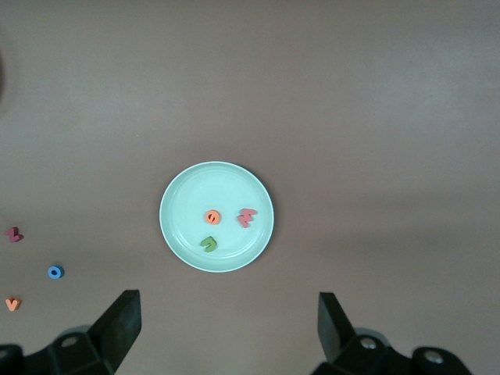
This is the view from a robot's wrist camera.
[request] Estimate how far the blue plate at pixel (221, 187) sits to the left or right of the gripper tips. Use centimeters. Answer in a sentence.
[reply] To line the gripper up with the blue plate at pixel (221, 187), it needs to move 3.9 cm left.
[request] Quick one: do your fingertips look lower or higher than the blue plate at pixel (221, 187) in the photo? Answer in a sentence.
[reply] The fingertips are lower in the photo.
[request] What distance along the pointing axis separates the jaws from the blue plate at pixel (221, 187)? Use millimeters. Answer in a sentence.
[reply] Looking down the gripper's axis, the fingertips are behind the blue plate at pixel (221, 187) by 371 mm.
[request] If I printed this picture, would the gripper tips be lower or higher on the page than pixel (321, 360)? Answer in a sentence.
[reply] The gripper tips are higher in the picture.
